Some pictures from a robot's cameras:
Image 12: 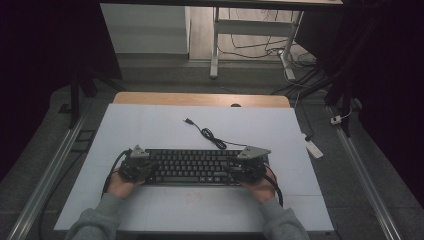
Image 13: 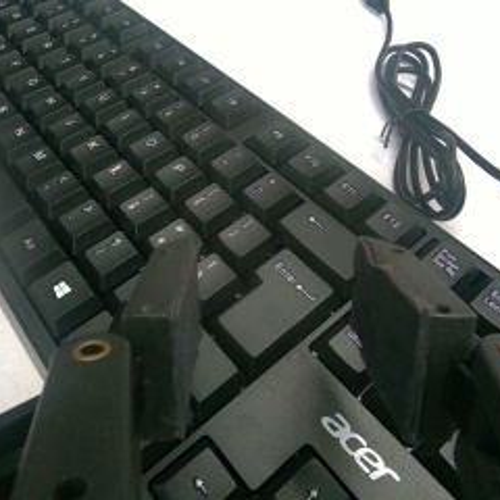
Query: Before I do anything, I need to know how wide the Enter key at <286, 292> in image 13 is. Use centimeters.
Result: 2.0
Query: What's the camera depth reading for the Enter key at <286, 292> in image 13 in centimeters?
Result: 13.9
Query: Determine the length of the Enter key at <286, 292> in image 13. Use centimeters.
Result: 3.4
